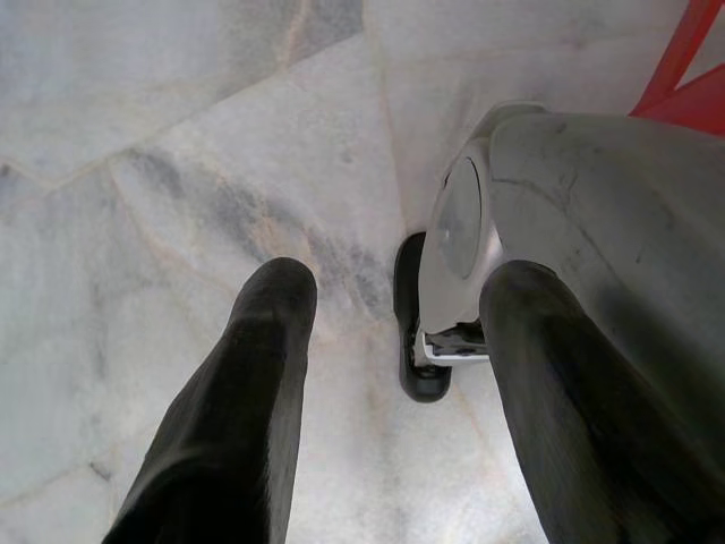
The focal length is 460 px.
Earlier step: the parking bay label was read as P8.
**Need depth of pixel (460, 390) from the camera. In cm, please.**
57.7 cm

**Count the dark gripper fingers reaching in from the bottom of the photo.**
There are two dark gripper fingers.

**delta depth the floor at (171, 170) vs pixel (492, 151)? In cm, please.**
37.3 cm

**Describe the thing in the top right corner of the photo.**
Part of a red object

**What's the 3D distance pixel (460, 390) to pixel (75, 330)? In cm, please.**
49.5 cm

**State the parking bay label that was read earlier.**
P8

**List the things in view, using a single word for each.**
Fingers, floor, appliance

